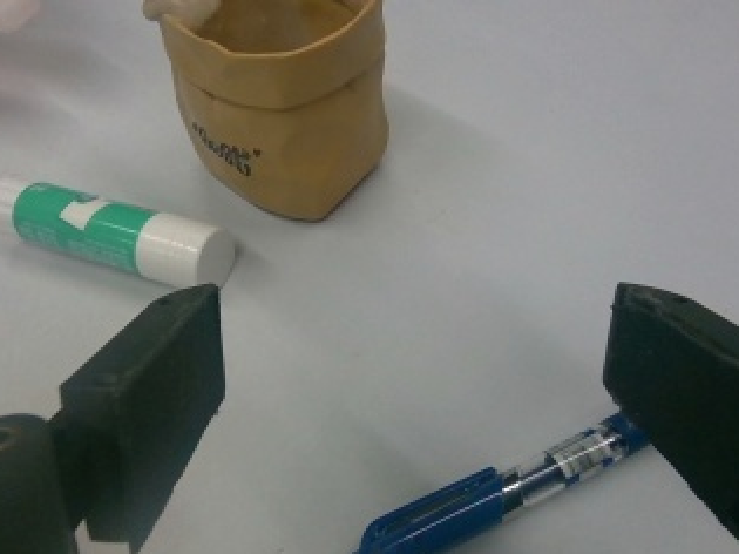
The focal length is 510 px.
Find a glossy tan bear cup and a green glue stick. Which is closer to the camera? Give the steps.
Glossy tan bear cup: at (275, 62), depth ≈ 14.7 cm
Green glue stick: at (151, 242), depth ≈ 17.7 cm
Depths: 14.7 < 17.7
Closer: glossy tan bear cup
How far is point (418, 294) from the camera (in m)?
0.19
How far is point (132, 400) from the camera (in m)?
0.07
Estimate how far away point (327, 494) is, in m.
0.15
